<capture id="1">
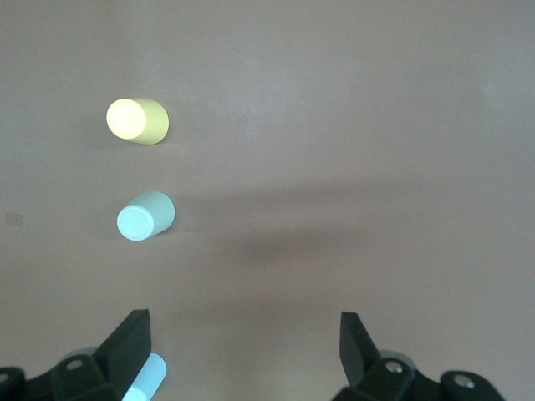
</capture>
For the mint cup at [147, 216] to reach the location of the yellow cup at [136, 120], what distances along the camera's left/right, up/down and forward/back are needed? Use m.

0.007 m left, 0.138 m up and 0.023 m back

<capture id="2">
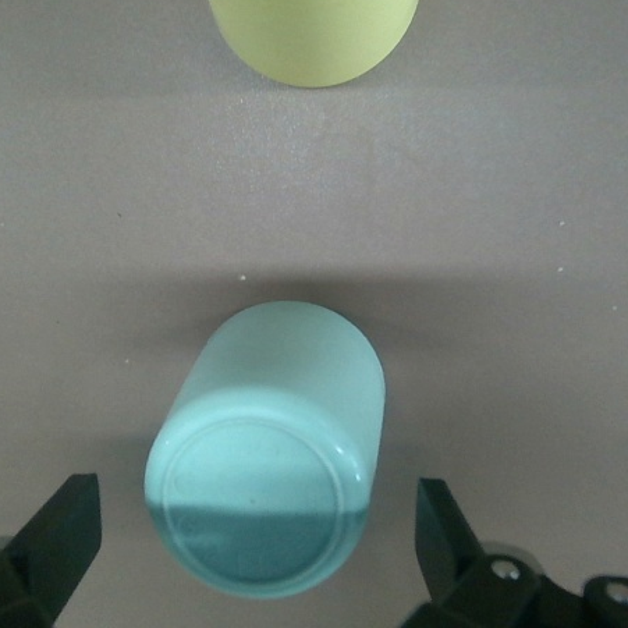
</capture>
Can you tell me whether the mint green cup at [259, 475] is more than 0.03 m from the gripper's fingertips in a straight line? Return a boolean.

true

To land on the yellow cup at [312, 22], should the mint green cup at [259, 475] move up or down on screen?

up

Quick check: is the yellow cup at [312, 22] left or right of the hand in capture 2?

right

